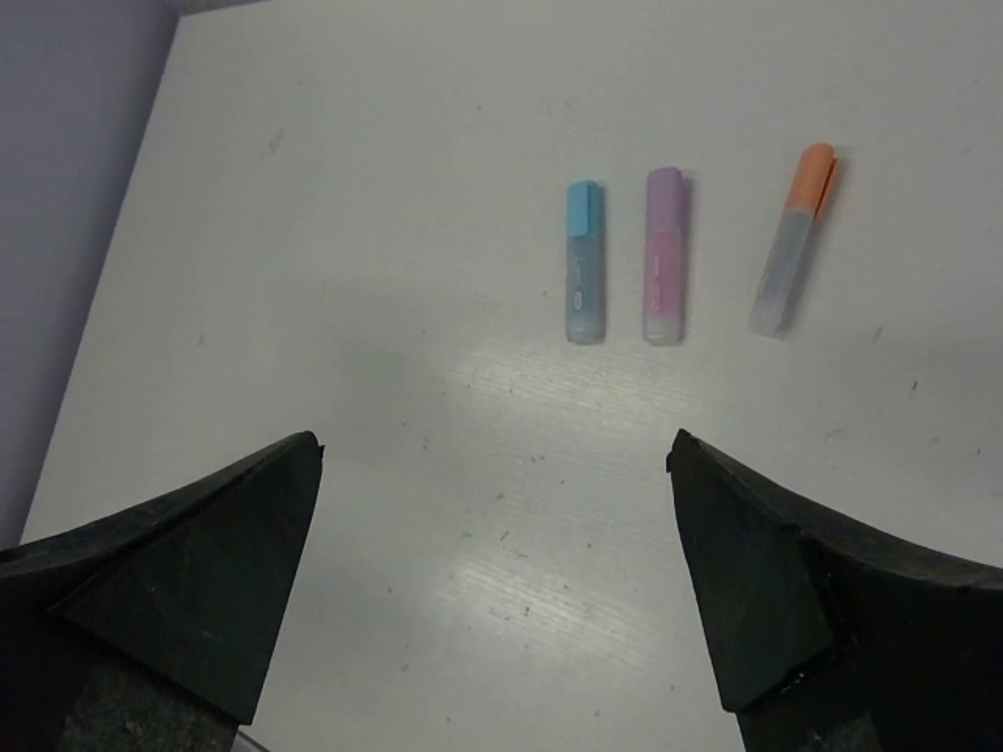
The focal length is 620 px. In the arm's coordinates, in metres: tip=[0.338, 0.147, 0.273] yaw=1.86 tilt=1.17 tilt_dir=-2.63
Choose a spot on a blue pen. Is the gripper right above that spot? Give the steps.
Blue pen: pixel (586, 212)
Spot straight below the gripper: (710, 492)
Error right in the image ~ -0.065 m
Error up in the image ~ 0.194 m
Image right, in the arm's axes = (cos(yaw), sin(yaw)) = (cos(1.86), sin(1.86)) = (-0.285, 0.958)
Image up, in the arm's axes = (-sin(yaw), cos(yaw)) = (-0.958, -0.285)
Move = error right * image right + error up * image up = -0.065 * (-0.285, 0.958) + 0.194 * (-0.958, -0.285) = (-0.167, -0.118) m
Target = tip + move = (0.338, 0.147) + (-0.167, -0.118) = (0.171, 0.029) m
Distance to move = sqrt((-0.167)**2 + (-0.118)**2) = 0.204 m
Lined up (within 0.02 m)? 0.204 >= 0.02, so no
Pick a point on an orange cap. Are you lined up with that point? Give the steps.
Orange cap: pixel (817, 168)
Spot straight below the gripper: (710, 492)
Error right in the image ~ 0.082 m
Error up in the image ~ 0.186 m
Image right, in the arm's axes = (cos(yaw), sin(yaw)) = (cos(1.86), sin(1.86)) = (-0.285, 0.958)
Image up, in the arm's axes = (-sin(yaw), cos(yaw)) = (-0.958, -0.285)
Move = error right * image right + error up * image up = 0.082 * (-0.285, 0.958) + 0.186 * (-0.958, -0.285) = (-0.202, 0.026) m
Target = tip + move = (0.338, 0.147) + (-0.202, 0.026) = (0.136, 0.173) m
Distance to move = sqrt((-0.202)**2 + 0.026**2) = 0.204 m
Lined up (within 0.02 m)? 0.204 >= 0.02, so no
